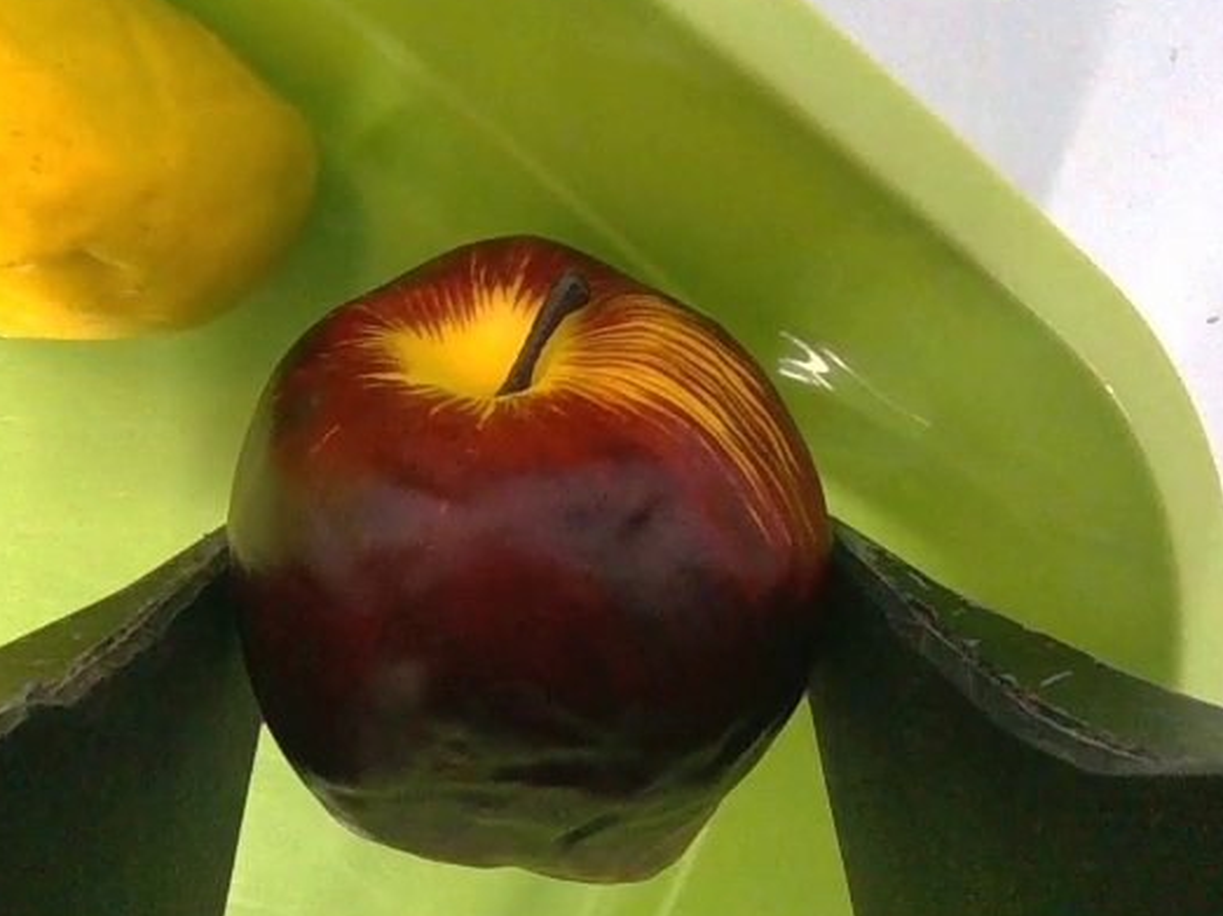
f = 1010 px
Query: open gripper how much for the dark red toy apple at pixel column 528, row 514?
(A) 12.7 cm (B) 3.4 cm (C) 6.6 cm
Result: C
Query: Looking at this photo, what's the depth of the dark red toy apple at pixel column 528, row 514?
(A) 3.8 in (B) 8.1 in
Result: A
